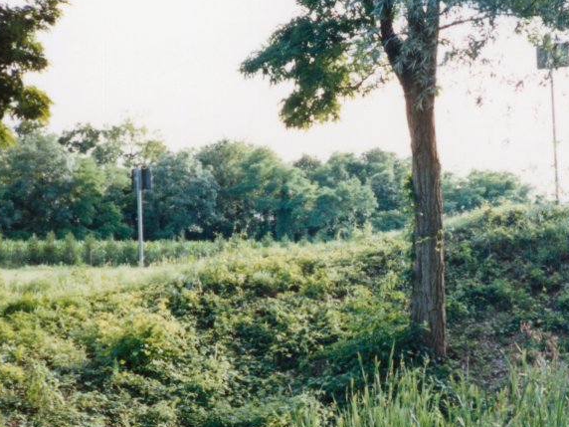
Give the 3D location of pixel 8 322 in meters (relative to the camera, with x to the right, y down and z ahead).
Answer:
(-4.47, 1.80, 15.61)

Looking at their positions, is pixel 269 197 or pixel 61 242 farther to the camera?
pixel 269 197

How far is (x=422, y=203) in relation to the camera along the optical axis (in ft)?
49.0

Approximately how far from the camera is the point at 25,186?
47.6 metres

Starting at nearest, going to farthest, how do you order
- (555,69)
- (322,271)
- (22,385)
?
(555,69)
(22,385)
(322,271)

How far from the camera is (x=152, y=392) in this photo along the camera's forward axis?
1386cm

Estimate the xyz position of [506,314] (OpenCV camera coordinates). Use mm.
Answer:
(3936, 1778, 16206)

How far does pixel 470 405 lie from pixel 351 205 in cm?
3990

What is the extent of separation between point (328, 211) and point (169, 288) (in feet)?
106

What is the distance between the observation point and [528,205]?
63.5 feet

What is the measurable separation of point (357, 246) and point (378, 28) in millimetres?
7442

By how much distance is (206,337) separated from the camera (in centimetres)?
1613

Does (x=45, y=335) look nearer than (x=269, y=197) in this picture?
Yes

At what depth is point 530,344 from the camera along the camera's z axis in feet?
49.0

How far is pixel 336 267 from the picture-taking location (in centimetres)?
1920

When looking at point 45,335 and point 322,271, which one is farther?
point 322,271

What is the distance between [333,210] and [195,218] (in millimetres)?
7437

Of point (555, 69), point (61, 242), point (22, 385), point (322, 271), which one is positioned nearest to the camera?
point (555, 69)

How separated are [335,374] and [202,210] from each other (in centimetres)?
3665

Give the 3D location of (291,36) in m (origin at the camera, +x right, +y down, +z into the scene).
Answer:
(0.13, -2.62, 14.10)

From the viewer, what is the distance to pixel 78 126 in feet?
195

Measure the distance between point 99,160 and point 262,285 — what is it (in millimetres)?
41998

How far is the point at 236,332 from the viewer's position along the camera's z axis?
53.9ft
